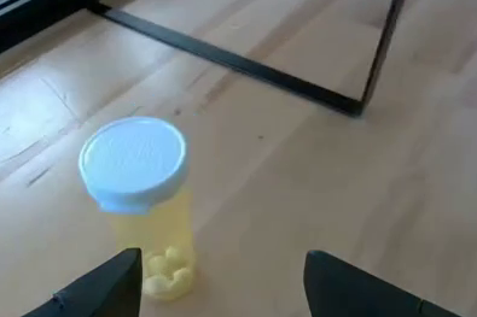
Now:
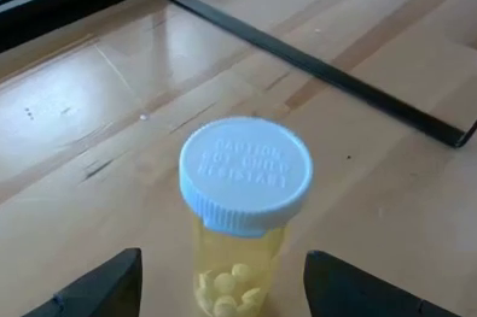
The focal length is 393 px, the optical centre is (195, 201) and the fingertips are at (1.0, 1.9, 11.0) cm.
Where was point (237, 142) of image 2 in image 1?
[126, 139]
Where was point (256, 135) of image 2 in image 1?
[141, 131]
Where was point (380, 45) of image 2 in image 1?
[291, 33]
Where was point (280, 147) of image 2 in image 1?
[160, 137]
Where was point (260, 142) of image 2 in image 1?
[144, 136]
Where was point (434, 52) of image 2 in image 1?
[338, 34]
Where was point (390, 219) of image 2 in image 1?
[297, 187]
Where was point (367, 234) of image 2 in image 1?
[277, 201]
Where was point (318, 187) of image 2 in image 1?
[234, 166]
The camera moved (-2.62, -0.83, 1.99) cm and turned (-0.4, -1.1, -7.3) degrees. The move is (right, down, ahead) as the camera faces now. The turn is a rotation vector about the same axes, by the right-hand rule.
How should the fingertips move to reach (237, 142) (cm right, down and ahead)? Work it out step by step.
Match in image 1: (126, 139)
Lens distortion: small
With the camera's turn undone = (126, 139) rotated by (0.4, 1.1, 7.3) degrees = (142, 129)
Disparity in x = 142 - 237 = -95 px
Pixels from centre = 142 - 195 = -53 px
Depth = (focal length * move right - pixels from centre * move ahead) / disparity = (393 * (-2.62) - (-53) * 1.99) / (-95) = (-1029.66 - (-105.47)) / (-95) = -924.19 / (-95) = 9.7 cm
Right of the camera = (x - centre x) * depth / focal length = (237 - 195) * 9.7 / 393 = 1.0 cm
Down from the camera = (y - centre y) * depth / focal length = (142 - 201) * 9.7 / 393 = -1.5 cm
Offset = (right, down, depth) - fingertips = (1.0, -1.5, 9.7) - (1.0, 1.9, 11.0) = (0.0, -3.4, -1.3) cm
Would closing now pinch that exact spot? no
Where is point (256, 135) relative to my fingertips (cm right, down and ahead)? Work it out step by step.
Match in image 1: (141, 131)
Lens distortion: small
With the camera's turn undone = (141, 131) rotated by (0.4, 1.1, 7.3) degrees = (158, 123)
Disparity in x = 158 - 256 = -98 px
Pixels from centre = 158 - 195 = -37 px
Depth = (focal length * move right - pixels from centre * move ahead) / disparity = (393 * (-2.62) - (-37) * 1.99) / (-98) = (-1029.66 - (-73.63)) / (-98) = -956.03 / (-98) = 9.8 cm
Right of the camera = (x - centre x) * depth / focal length = (256 - 195) * 9.8 / 393 = 1.5 cm
Down from the camera = (y - centre y) * depth / focal length = (135 - 201) * 9.8 / 393 = -1.6 cm
Offset = (right, down, depth) - fingertips = (1.5, -1.6, 9.8) - (1.0, 1.9, 11.0) = (0.5, -3.5, -1.2) cm
Would closing now pinch that exact spot? no
